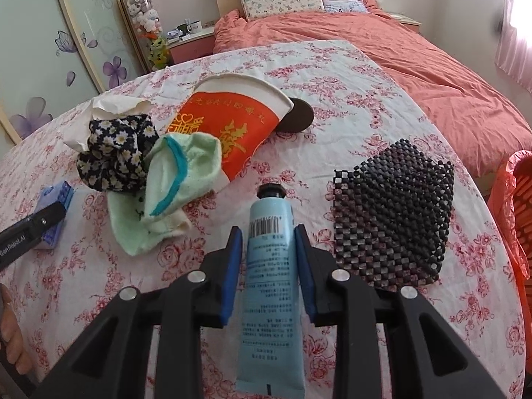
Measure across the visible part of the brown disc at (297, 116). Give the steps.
Physical size ≈ 2.9 cm
Edge pixels: (290, 133), (305, 101)
Size in the image = sqrt((305 - 290)^2 + (133 - 101)^2) = 35 px
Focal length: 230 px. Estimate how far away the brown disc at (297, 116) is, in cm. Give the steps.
Distance = focal length * physical size / size in the image = 230 * 2.9 / 35 = 19.1 cm
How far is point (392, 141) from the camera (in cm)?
17.2
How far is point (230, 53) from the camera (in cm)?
34.1
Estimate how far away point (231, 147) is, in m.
0.142
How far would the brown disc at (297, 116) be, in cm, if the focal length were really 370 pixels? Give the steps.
Distance = focal length * physical size / size in the image = 370 * 2.9 / 35 = 30.7 cm
